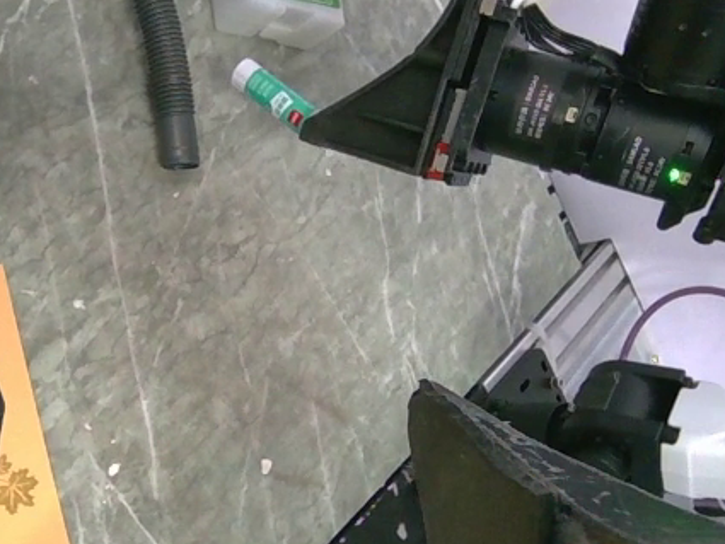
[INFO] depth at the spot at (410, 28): 653 mm
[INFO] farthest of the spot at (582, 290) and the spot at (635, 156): The spot at (582, 290)
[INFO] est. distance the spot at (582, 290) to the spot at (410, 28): 306 mm
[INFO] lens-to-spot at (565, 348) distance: 728 mm
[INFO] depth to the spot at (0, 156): 379 mm
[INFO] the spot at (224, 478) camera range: 443 mm
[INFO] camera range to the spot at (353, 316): 545 mm
